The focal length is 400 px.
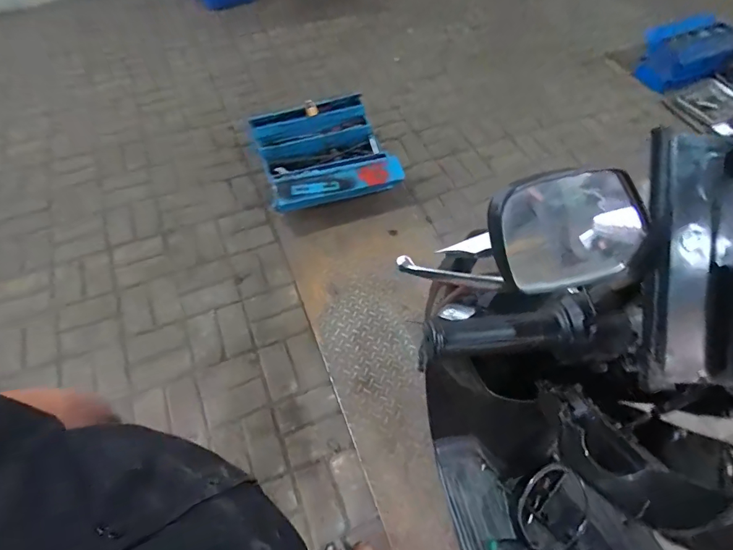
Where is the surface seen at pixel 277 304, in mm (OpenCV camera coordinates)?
(-345, 113, 1550)

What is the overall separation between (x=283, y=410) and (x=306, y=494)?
0.882 feet

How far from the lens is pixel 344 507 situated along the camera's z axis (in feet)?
3.886

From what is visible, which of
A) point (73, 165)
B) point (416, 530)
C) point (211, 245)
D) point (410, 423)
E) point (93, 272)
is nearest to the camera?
point (416, 530)

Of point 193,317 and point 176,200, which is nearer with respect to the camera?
point 193,317

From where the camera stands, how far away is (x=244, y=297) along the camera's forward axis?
155.1 centimetres

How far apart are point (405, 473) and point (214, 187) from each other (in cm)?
144.9

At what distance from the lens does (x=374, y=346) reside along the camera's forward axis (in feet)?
4.841

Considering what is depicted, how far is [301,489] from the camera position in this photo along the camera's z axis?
1.201 m

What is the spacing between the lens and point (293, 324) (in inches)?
59.38

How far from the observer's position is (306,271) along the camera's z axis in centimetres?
164.7

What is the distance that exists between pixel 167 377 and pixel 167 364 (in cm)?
4.9

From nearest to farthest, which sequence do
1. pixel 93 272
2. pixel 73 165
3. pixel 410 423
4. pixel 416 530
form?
pixel 416 530 → pixel 410 423 → pixel 93 272 → pixel 73 165

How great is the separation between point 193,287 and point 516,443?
1253 millimetres

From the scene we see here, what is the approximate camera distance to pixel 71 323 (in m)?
1.435

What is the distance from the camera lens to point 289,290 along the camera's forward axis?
1585 mm

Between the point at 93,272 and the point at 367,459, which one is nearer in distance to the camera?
the point at 367,459

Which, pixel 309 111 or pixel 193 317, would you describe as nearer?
pixel 193 317

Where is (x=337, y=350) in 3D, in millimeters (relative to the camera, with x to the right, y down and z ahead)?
(-104, 272, 1458)

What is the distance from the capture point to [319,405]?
1.367 meters

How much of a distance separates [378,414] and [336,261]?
64.4cm

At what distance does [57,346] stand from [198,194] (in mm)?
824

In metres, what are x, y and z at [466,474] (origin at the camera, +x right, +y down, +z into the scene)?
(0.241, 0.481, 0.969)
